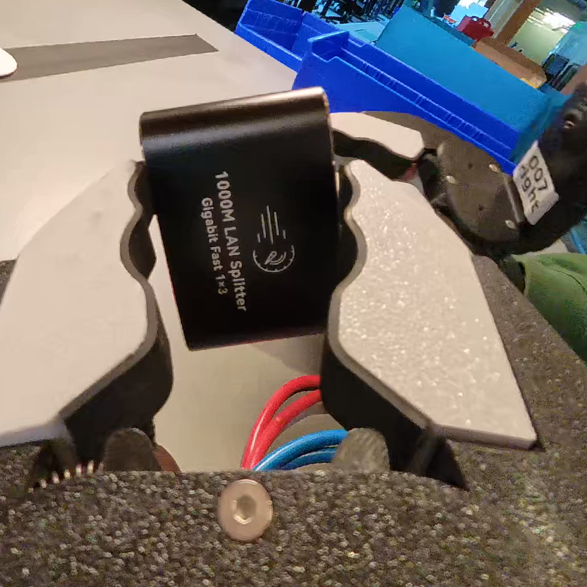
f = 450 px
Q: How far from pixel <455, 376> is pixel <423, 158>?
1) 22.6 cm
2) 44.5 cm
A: 1
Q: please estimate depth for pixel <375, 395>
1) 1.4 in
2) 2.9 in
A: 2
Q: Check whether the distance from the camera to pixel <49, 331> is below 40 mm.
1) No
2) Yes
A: 1
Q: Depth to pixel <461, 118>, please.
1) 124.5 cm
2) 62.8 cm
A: 2
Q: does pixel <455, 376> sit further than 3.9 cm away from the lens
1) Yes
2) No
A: 1
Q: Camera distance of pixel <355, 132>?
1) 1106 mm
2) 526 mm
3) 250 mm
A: 3
